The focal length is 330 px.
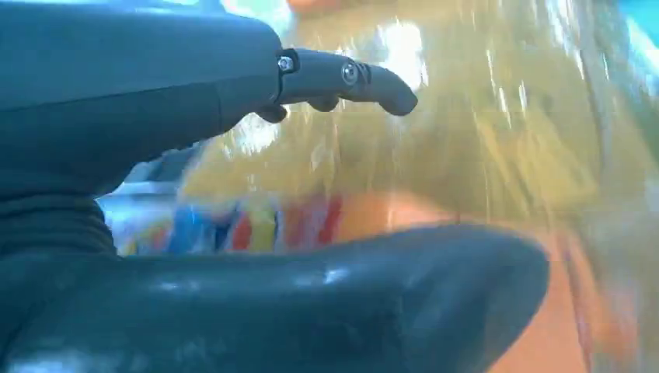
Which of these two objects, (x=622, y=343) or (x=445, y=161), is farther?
(x=445, y=161)

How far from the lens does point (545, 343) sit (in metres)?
0.113

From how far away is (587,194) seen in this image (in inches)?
5.67

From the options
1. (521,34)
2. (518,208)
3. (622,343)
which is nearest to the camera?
(622,343)

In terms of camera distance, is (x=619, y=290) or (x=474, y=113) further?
(x=474, y=113)

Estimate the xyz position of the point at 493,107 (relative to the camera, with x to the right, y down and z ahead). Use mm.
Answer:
(96, -49, 199)

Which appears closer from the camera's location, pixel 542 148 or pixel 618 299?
pixel 618 299

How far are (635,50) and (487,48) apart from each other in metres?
0.083

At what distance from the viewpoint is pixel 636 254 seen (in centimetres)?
12.3

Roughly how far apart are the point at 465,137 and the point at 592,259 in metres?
0.088

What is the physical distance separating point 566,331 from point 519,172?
0.252 feet

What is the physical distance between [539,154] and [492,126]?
0.032 metres

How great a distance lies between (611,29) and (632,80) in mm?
59

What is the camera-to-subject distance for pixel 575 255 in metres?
0.129

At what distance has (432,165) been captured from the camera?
0.185 metres

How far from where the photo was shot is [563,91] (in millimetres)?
190

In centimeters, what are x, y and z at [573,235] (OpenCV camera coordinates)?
(9.8, 1.9, 13.4)

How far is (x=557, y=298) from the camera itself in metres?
0.121

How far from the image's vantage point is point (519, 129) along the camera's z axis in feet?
0.596

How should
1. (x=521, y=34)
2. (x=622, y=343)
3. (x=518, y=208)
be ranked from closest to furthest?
(x=622, y=343) < (x=518, y=208) < (x=521, y=34)

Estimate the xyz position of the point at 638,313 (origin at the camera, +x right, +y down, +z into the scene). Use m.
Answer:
(0.102, 0.042, 0.111)

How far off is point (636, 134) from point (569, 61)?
0.235 feet

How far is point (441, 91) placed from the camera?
0.740 ft
